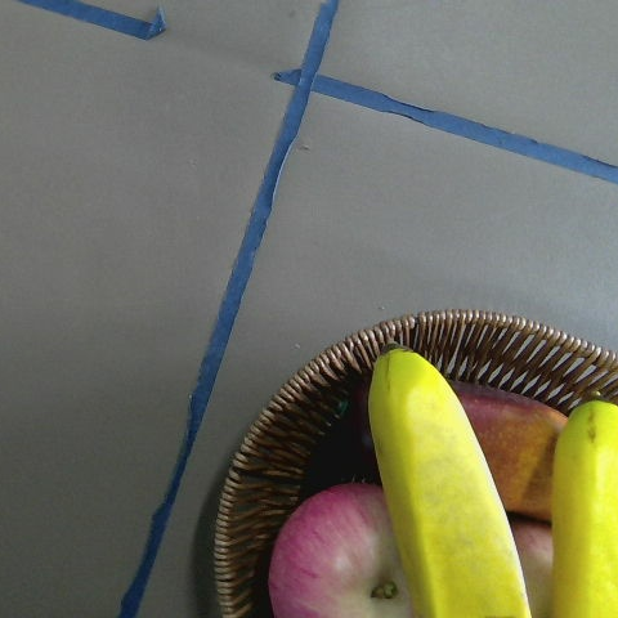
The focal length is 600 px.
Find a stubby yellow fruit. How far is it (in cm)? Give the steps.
Pixel: (453, 537)
Endpoints: (387, 502), (491, 475)
Apparent size = sqrt((491 - 387)^2 + (502 - 475)^2) = 107 px
True size: about 4.0 cm
Distance = focal length * true size / apparent size = 600 * 4.0 / 107 = 22.4 cm
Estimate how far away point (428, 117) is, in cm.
33.3
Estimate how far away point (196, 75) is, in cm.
33.8
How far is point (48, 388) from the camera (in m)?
0.333
